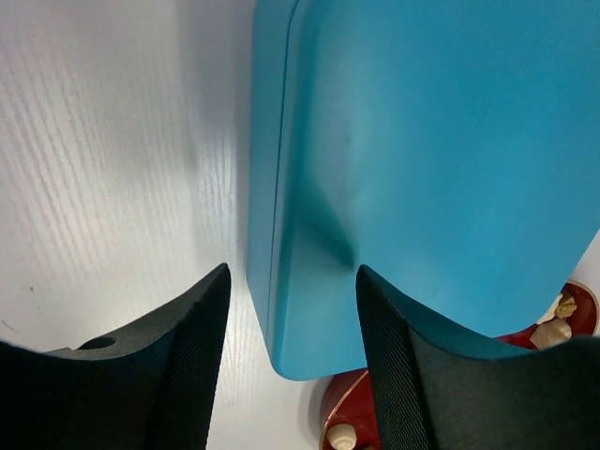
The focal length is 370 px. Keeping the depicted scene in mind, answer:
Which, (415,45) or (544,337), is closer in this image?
(415,45)

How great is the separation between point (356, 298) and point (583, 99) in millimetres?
116

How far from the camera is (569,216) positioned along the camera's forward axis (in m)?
0.176

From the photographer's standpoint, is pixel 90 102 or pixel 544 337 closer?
pixel 90 102

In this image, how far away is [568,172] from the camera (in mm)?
159

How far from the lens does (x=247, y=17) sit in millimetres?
149

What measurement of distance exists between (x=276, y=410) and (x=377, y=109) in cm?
27.9

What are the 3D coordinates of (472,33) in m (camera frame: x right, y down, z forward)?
(0.052, -0.059, 0.112)

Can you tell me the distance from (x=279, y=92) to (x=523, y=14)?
8.0 centimetres

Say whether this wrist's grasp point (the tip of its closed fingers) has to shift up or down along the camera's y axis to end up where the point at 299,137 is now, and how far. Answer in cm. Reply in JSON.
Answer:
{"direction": "up", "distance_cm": 4.5}

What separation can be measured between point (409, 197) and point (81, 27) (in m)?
0.137

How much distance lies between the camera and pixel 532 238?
0.176 meters

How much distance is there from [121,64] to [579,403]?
0.551 feet

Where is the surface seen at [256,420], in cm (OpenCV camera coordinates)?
(-3.8, 16.4, 31.0)

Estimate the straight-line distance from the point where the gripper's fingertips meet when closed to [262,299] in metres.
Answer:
0.038

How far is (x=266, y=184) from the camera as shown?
147mm

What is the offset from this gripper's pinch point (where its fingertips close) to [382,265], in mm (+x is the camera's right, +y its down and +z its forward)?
(37, -2, 4)

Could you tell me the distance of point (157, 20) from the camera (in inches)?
5.52

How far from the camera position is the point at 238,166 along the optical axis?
18.2 cm

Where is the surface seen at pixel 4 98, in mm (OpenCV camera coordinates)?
(-113, -49, 139)

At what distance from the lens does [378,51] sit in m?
0.105

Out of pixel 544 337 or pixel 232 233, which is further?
pixel 544 337

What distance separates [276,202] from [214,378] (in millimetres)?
62

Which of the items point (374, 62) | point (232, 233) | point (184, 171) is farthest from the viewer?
point (232, 233)

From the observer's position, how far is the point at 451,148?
5.21 inches

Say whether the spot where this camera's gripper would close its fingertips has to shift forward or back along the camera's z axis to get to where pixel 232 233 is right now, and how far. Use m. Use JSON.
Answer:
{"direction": "forward", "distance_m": 0.052}

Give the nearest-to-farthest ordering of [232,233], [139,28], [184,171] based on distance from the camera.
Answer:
1. [139,28]
2. [184,171]
3. [232,233]
